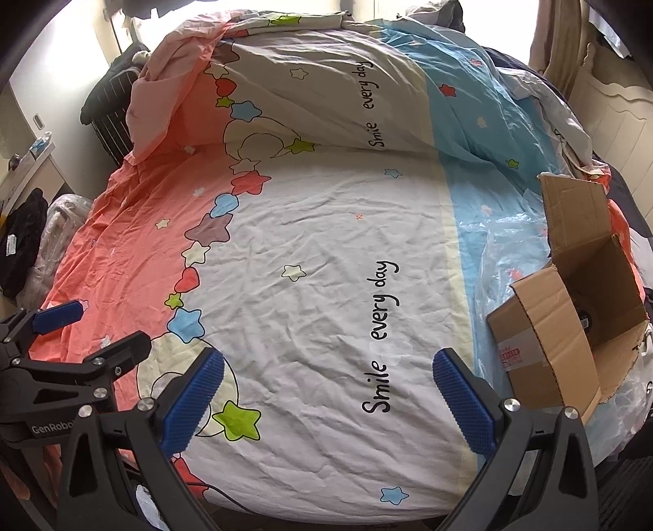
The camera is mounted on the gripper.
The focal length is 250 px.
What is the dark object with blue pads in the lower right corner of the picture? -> It is part of a robotic gripper.
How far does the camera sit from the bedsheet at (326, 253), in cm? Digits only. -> 37.1
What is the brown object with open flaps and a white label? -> It is an open cardboard box.
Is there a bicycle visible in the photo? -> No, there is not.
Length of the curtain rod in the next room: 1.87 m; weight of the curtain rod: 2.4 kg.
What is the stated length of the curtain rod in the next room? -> The stated length of the curtain rod is 1.87 m.
